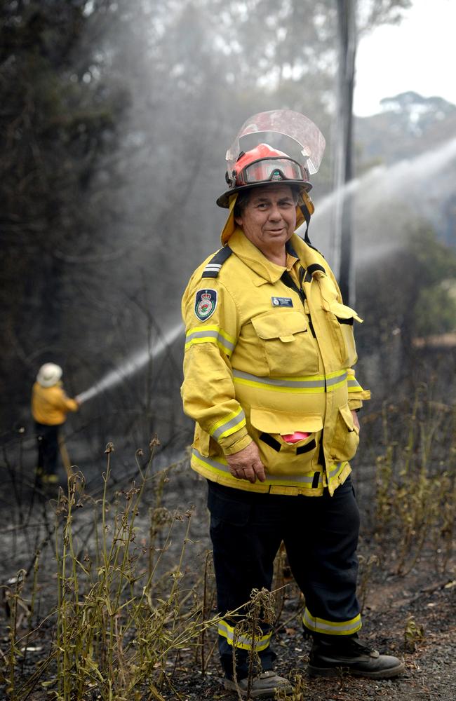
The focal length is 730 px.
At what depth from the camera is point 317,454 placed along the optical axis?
258 cm

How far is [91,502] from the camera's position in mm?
2893

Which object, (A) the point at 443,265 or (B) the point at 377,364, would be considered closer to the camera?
(B) the point at 377,364

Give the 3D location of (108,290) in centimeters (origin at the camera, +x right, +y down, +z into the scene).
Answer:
(-233, -117, 1415)

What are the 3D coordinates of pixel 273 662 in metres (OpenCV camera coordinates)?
(0.17, 1.20, 2.79)

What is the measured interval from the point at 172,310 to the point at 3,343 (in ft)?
14.9

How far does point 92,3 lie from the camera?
1363cm

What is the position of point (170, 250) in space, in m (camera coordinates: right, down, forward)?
(-1.18, -2.04, 14.80)

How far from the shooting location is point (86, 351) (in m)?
12.0

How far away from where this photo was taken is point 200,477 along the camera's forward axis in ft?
12.5

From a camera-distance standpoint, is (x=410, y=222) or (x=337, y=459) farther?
(x=410, y=222)

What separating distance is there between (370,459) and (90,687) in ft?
13.2

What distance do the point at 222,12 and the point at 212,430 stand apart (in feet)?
55.1

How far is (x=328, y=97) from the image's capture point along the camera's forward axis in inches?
495

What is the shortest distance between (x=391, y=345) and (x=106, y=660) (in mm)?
6803

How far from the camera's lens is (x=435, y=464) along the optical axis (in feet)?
20.8

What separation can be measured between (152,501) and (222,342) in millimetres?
3370

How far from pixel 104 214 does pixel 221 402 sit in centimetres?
1220

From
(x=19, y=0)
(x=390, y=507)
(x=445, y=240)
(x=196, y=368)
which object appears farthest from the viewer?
(x=445, y=240)

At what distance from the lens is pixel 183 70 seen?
56.3ft

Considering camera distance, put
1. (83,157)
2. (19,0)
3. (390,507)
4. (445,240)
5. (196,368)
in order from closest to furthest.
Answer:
1. (196,368)
2. (390,507)
3. (19,0)
4. (83,157)
5. (445,240)

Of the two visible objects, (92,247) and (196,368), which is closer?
(196,368)

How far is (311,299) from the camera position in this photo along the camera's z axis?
267 cm
